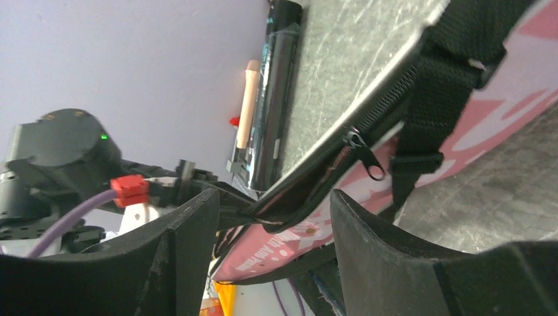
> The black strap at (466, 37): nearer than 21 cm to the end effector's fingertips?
Yes.
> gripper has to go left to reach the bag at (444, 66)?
No.
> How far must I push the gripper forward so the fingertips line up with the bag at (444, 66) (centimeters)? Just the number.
0.7
